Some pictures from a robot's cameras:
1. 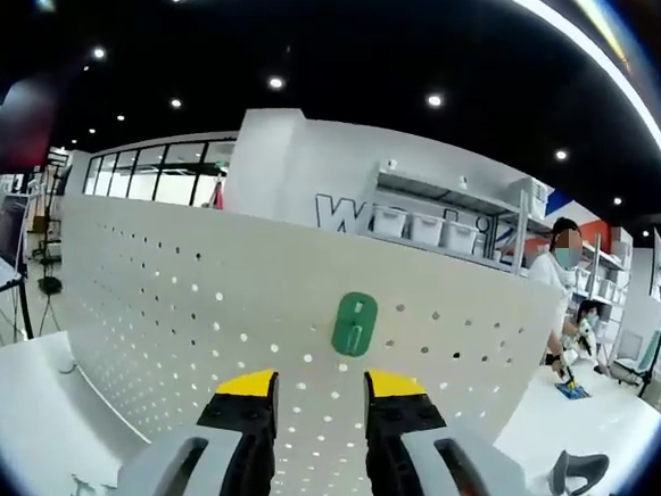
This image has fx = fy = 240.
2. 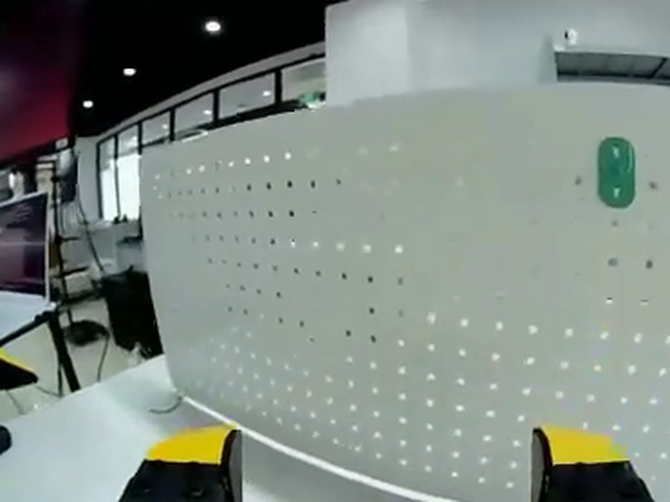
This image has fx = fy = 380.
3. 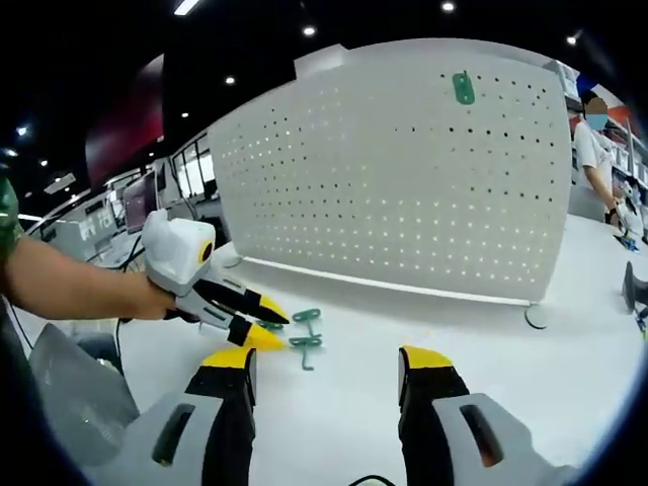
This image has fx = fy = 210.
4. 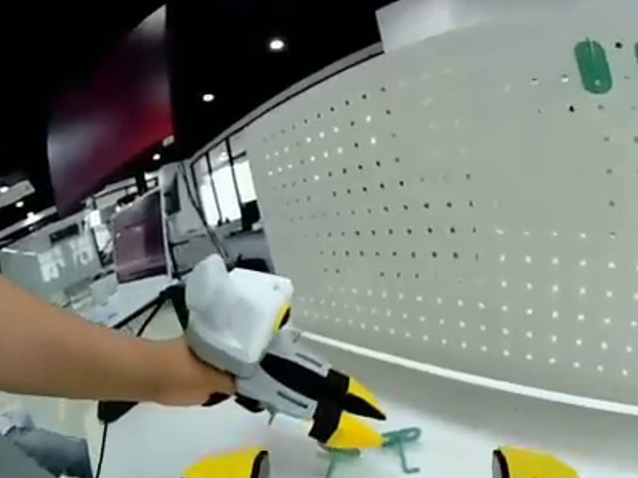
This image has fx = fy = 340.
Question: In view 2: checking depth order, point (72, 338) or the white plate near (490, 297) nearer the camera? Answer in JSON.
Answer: {"value": "white plate near (490, 297)"}

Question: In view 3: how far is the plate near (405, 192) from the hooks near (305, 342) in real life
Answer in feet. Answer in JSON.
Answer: {"value_ft": 0.8}

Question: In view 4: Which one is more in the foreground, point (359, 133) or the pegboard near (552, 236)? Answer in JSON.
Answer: {"value": "pegboard near (552, 236)"}

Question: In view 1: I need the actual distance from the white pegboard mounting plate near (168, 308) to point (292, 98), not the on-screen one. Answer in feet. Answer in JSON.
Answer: {"value_ft": 10.2}

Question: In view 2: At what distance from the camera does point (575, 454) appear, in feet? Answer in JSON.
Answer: {"value_ft": 0.2}

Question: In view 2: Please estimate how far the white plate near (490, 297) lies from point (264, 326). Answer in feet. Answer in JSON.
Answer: {"value_ft": 0.8}

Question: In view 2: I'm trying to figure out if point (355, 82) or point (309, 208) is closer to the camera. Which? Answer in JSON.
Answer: {"value": "point (309, 208)"}

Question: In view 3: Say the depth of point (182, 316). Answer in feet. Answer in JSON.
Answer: {"value_ft": 0.6}

